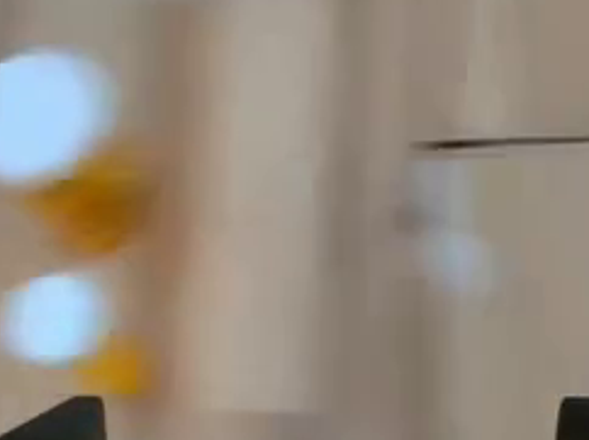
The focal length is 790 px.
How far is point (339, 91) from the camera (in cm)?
30.8
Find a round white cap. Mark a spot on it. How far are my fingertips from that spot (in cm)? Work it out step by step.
Where the fingertips would meet: pixel (344, 425), depth ≈ 10.9 cm
Round white cap: pixel (54, 309), depth ≈ 21.9 cm
Forward = object depth - fingertip depth = 21.9 - 10.9 = 11.0 cm
Right of the fingertips ≈ -7.0 cm
Down from the fingertips ≈ -1.3 cm
Distance = √(forward² + right² + down²) = √(11.0² + (-7.0)² + (-1.3)²) = 13.1 cm
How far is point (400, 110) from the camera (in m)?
0.30
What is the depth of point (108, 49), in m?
0.33
